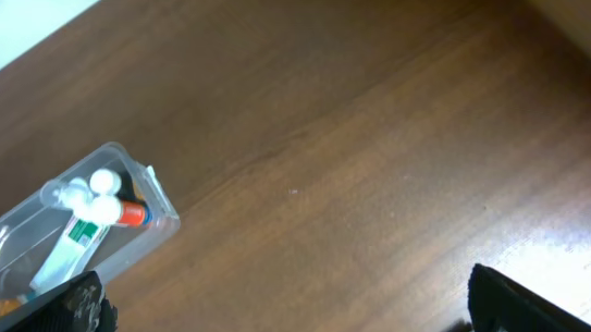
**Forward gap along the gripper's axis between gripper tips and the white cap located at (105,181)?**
0.295 metres

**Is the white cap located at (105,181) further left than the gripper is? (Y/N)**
Y

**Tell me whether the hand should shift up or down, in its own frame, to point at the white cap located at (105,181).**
down

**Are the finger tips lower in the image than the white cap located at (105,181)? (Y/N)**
Y

